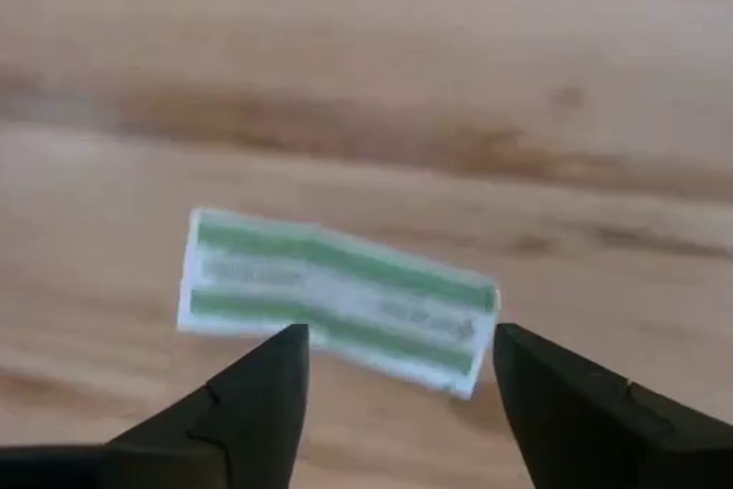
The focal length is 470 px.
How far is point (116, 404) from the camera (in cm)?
17.0
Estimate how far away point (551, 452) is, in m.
0.079
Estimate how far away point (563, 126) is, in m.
0.116
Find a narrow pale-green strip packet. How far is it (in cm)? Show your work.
Location: (333, 295)
Opposite edges: (324, 349), (351, 236)
Apparent size = √((351 - 324)² + (349 - 236)²) = 116 px
Actual size ≈ 3.7 cm
Distance = focal length × actual size / apparent size = 470 × 3.7 / 116 = 15.0 cm
